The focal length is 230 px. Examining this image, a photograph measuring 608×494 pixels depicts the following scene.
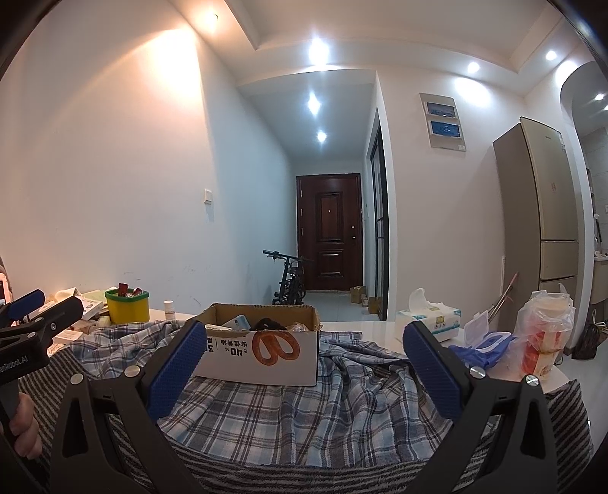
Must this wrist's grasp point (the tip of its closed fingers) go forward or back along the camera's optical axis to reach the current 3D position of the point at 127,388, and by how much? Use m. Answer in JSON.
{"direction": "back", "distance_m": 0.078}

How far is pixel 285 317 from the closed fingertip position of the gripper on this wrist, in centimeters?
32.0

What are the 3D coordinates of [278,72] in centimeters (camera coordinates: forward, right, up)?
(157.8, -21.2, 158.1)

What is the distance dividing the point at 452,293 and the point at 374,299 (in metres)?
1.613

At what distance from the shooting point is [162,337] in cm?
42.2

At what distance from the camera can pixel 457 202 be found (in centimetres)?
138.9

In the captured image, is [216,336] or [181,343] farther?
[216,336]

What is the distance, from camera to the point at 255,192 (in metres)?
2.331

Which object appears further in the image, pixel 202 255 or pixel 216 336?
pixel 202 255

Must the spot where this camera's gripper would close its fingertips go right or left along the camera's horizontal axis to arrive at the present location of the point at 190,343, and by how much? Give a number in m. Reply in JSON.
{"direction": "left", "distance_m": 0.052}

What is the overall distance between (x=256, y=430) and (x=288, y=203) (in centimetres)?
368.1

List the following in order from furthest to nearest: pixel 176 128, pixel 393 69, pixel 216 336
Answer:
pixel 393 69, pixel 176 128, pixel 216 336

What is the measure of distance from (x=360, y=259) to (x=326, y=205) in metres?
1.171

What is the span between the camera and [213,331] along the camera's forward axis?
12.41 inches

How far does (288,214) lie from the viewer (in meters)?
3.733

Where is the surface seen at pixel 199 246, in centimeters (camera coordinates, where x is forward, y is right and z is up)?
(138.9, -66.1, 5.0)

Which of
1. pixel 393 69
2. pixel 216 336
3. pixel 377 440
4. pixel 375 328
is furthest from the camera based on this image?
pixel 393 69

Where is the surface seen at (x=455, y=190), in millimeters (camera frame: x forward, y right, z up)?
(1386, 1098, 458)

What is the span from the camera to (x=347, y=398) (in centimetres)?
26.8

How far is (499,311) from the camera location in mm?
1292

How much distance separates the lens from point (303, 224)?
14.179 ft

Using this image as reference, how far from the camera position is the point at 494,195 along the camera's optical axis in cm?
131.7

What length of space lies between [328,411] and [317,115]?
2.867 meters

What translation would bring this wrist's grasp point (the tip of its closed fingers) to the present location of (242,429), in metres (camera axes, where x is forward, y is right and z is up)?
(0.084, -0.073, -0.172)

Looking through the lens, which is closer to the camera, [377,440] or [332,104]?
[377,440]

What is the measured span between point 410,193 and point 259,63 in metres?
1.630

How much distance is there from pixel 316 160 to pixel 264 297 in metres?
2.859
